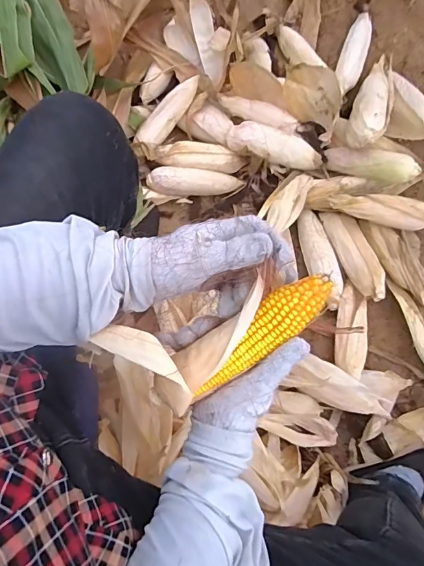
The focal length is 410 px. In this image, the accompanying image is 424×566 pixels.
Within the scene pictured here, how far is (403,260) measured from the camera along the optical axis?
0.855 metres

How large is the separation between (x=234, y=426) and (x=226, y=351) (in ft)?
0.243

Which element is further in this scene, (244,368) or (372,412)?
(372,412)

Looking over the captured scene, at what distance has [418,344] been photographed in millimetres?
848

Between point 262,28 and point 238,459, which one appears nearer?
point 238,459

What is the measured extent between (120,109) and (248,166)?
0.304 m

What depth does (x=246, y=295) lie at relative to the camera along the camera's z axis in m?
0.412

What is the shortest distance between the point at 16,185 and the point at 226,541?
39.4 centimetres

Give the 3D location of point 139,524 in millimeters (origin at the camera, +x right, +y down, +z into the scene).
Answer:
(-73, 240, 403)

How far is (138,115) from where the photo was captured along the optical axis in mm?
894

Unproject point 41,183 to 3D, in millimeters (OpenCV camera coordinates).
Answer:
(-171, -99, 400)

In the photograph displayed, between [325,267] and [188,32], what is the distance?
0.586m

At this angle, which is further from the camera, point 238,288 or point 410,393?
point 410,393

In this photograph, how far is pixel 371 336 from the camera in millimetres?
900

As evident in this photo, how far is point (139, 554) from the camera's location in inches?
14.32

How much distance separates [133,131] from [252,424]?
2.353 ft

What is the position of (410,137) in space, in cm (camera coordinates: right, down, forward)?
(38.2, -28.4, 85.0)

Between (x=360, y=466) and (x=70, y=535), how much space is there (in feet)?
2.200

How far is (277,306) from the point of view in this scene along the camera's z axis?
40.1 cm

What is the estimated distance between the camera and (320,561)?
38.3cm

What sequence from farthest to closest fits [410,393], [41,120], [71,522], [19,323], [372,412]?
[410,393], [372,412], [41,120], [19,323], [71,522]

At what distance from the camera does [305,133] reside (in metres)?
0.895

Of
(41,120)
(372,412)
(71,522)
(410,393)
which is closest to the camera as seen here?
(71,522)
